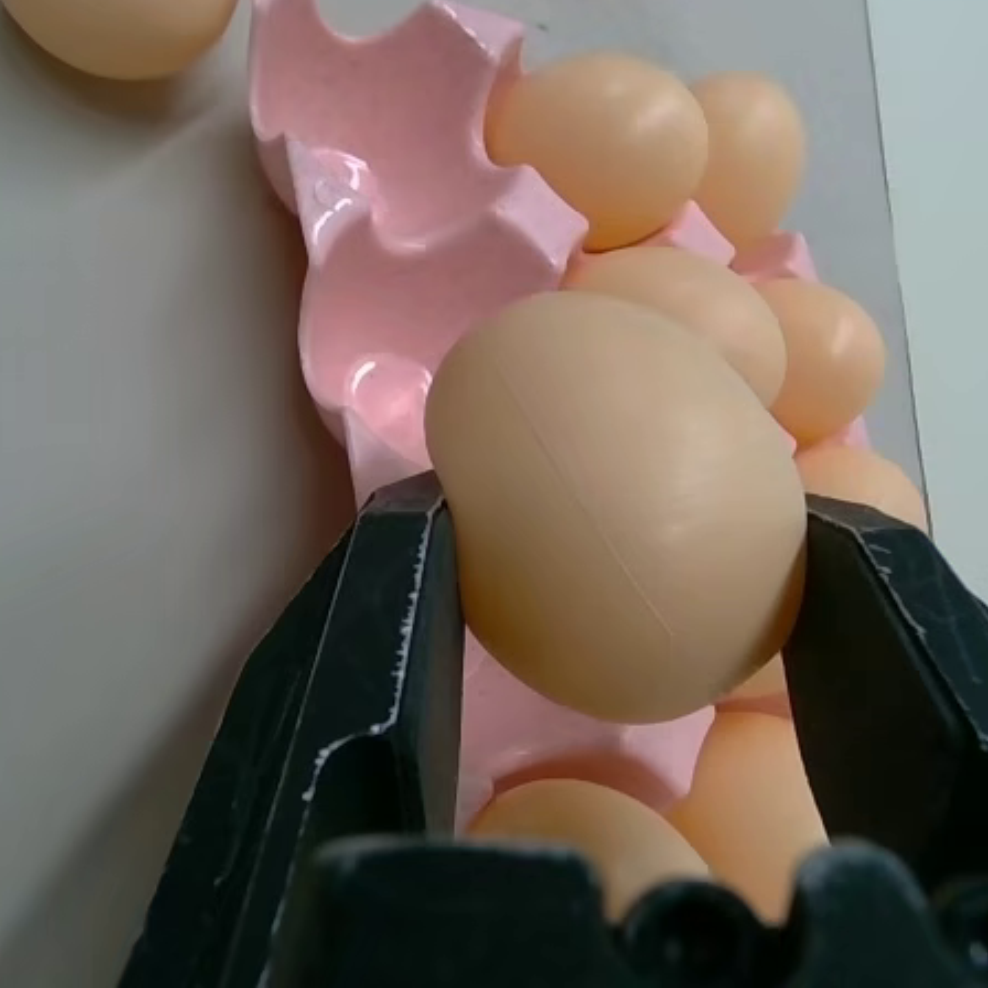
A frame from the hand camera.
### What depth would a depth sensor at the camera report for the egg seen at x=623, y=486 in centimetres?
Close to 8.1 cm.

### the egg seen at x=623, y=486 how wide
Measure in centimetres.
My estimate is 3.5 cm.

